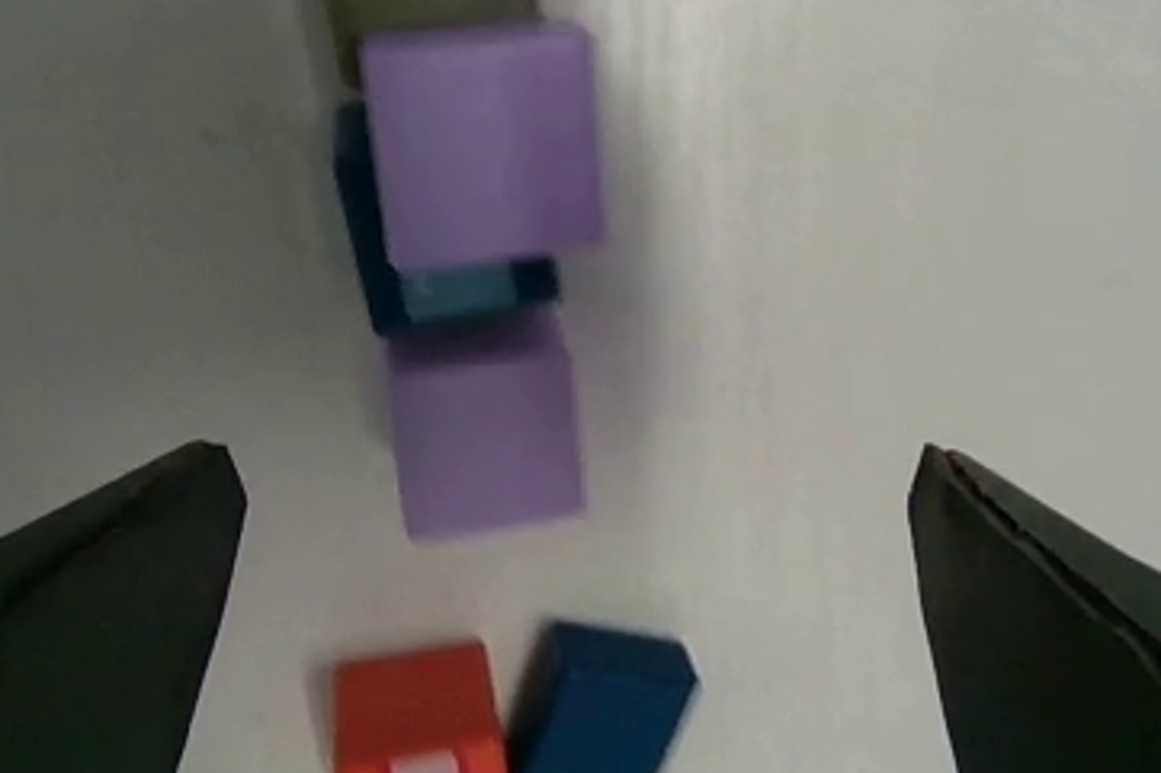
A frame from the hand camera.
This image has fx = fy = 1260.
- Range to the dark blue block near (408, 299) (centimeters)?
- 19 cm
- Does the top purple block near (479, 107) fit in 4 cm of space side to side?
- yes
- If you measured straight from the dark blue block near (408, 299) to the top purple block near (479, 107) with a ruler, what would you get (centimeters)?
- 4 cm
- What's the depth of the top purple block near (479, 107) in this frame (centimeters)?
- 16 cm
